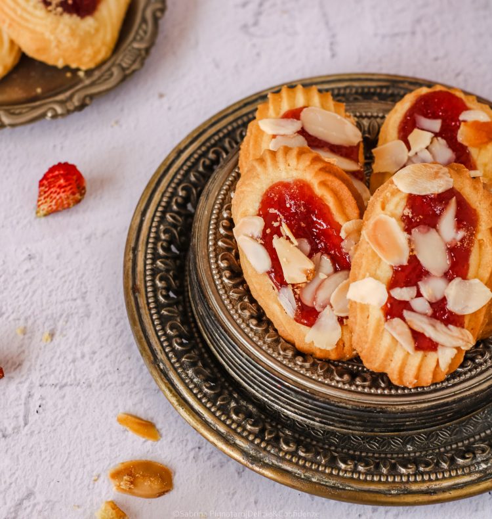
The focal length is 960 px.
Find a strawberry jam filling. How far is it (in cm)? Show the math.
Location: (414, 267)
Opposite edges: (415, 348), (448, 189)
Apparent span = √((448 − 415)² + (348 − 189)²) = 162 px
True span ≈ 4.7 cm
Depth = focal length × true span / apparent span = 960 × 4.7 / 162 = 27.9 cm
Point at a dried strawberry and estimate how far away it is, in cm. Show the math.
Location: (60, 189)
Opposite edges: (37, 215), (77, 169)
Apparent span = √((77 − 37)² + (215 − 169)²) = 61 px
True span ≈ 2.3 cm
Depth = focal length × true span / apparent span = 960 × 2.3 / 61 = 36.2 cm
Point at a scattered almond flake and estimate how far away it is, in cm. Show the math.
Location: (439, 330)
Opposite edges: (403, 316), (473, 344)
Apparent span = √((473 − 403)² + (344 − 316)²) = 75 px
True span ≈ 2.1 cm
Depth = focal length × true span / apparent span = 960 × 2.1 / 75 = 26.9 cm
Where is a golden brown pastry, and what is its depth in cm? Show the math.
Location: (299, 245)
Opposite edges: (281, 148), (319, 357)
Apparent span = √((319 − 281)² + (357 − 148)²) = 212 px
True span ≈ 6.4 cm
Depth = focal length × true span / apparent span = 960 × 6.4 / 212 = 29.0 cm
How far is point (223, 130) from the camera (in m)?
0.353
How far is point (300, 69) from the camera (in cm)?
40.6
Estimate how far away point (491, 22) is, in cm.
41.6
